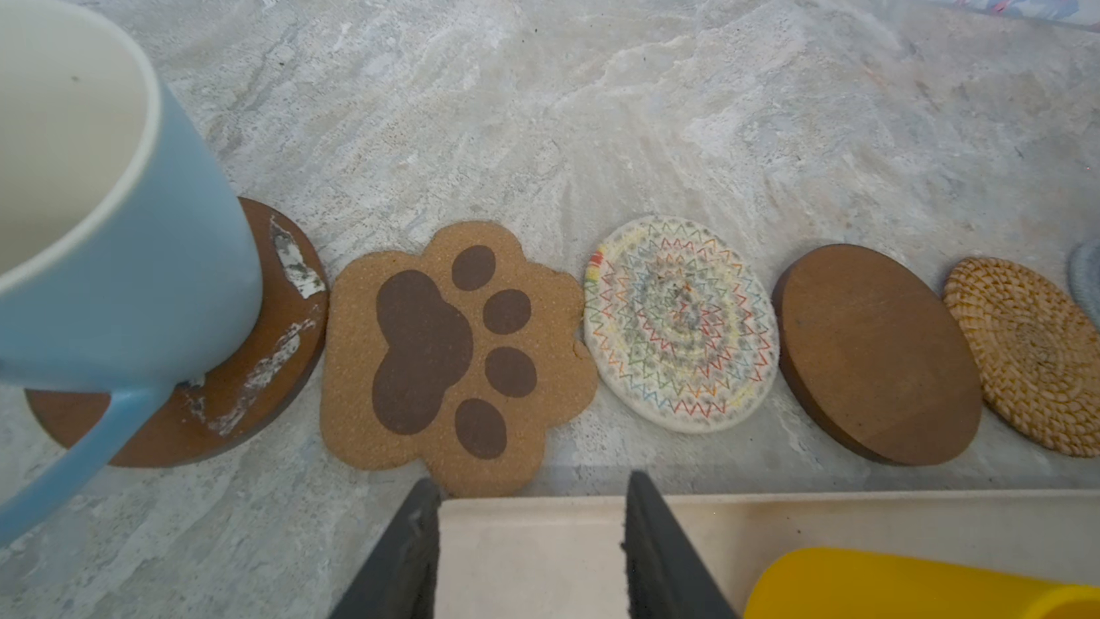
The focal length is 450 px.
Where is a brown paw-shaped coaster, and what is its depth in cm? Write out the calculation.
Position in the image: (450, 353)
Endpoints: (327, 348), (595, 367)
Size in the image = sqrt((595 - 327)^2 + (367 - 348)^2) = 269 px
Physical size ≈ 11.9 cm
Distance from the camera = focal length * physical size / size in the image = 450 * 11.9 / 269 = 19.9 cm
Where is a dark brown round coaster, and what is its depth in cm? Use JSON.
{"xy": [270, 381], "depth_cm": 17.9}
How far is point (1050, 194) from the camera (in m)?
0.324
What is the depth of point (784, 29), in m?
0.357
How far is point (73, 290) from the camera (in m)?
0.094
